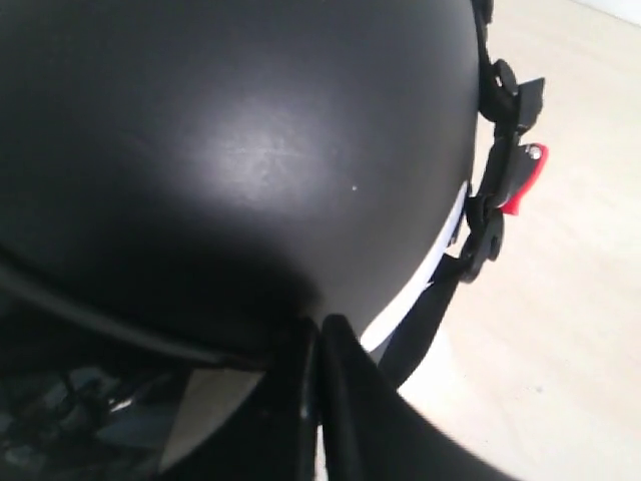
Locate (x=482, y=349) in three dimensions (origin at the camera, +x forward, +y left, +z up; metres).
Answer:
(0.410, -0.134, -0.107)

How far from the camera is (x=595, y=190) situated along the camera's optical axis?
449mm

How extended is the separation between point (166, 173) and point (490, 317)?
383 millimetres

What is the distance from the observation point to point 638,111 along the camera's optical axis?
18.69 inches

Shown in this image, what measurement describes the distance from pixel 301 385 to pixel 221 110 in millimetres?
54

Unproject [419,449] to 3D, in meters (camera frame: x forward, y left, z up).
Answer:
(0.065, -0.013, -0.030)

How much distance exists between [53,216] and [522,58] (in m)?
0.555

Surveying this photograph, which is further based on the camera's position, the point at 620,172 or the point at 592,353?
the point at 620,172

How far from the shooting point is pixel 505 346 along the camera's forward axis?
40.7cm

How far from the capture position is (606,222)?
0.433 metres

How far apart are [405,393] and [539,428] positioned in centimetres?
10.2

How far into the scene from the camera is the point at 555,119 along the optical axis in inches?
19.48

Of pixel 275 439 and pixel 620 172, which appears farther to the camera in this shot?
pixel 620 172

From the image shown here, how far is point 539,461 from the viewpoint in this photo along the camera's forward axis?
1.194ft

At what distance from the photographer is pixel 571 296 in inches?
16.25

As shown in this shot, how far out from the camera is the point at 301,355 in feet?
0.310

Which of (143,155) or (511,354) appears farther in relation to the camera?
(511,354)

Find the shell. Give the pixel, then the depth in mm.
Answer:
(229, 149), 99 mm
